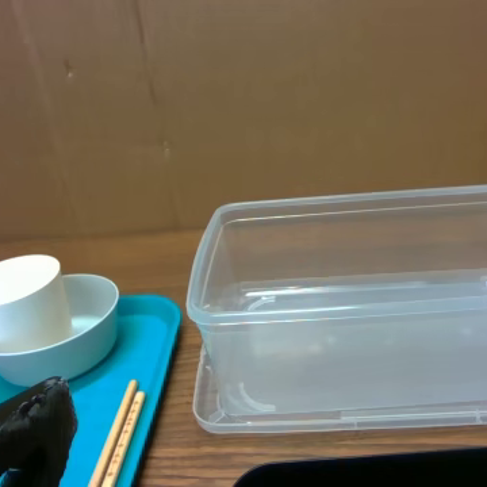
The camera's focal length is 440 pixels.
> I need to center on the cup @ column 16, row 318. Shift left or right?
Left.
> Would the hand remain short of the cup @ column 16, row 318 following a 4 inches forward move along its axis?
Yes.
